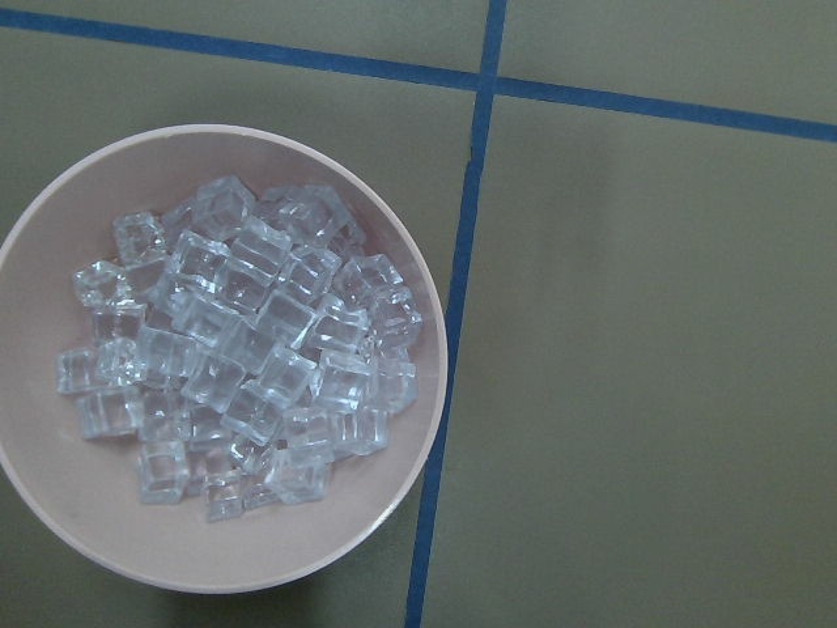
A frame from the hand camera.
1. Can you estimate how wide the ice at pixel [109, 411] actually is?
1.2 inches
2. i need the depth for the bowl
11.2 inches
3. How much distance lies between the bowl at pixel [76, 483] and the ice at pixel [109, 411], point to point?
1.4 inches
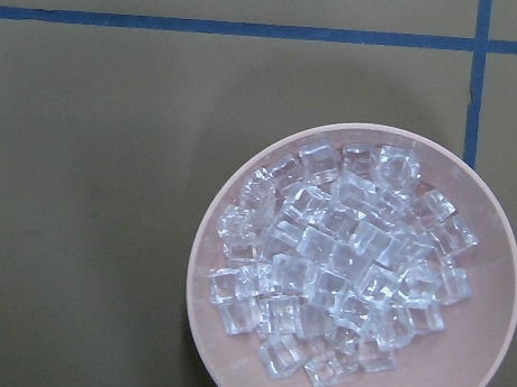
4. i need the depth for the pink bowl
13.4 inches
5. How much distance lies between the ice at pixel [241, 314] and the pink bowl at pixel [457, 359], point to point?
5.7 inches
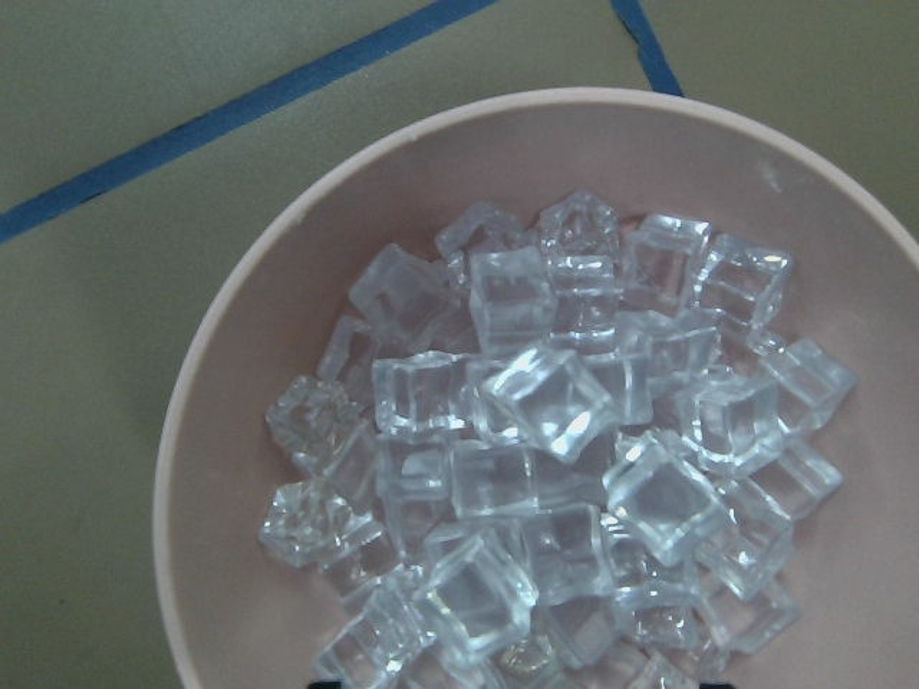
6. i need the depth for the bowl
6.9 inches
7. How much distance lies between the ice at pixel [547, 391] and the bowl at pixel [250, 620], point to point?
3.9 inches
